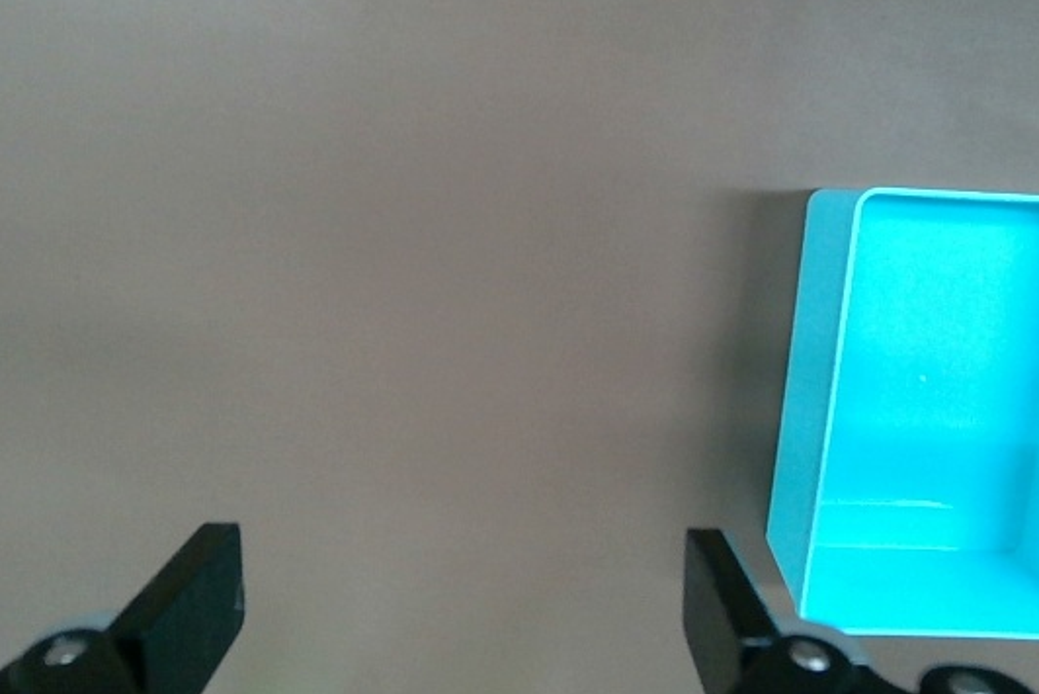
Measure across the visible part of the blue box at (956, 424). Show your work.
Physical span ≈ 32.6 cm
Edges: (950, 634), (964, 193)
Apparent span = √((964 − 950)² + (634 − 193)²) = 441 px
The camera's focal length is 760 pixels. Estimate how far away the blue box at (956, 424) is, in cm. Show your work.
Depth = focal length × physical span / apparent span = 760 × 32.6 / 441 = 56.2 cm
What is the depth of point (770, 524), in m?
0.63
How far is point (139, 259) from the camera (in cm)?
57.2
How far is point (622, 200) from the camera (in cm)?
57.3
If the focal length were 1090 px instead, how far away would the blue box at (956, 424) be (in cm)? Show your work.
Depth = focal length × physical span / apparent span = 1090 × 32.6 / 441 = 80.6 cm
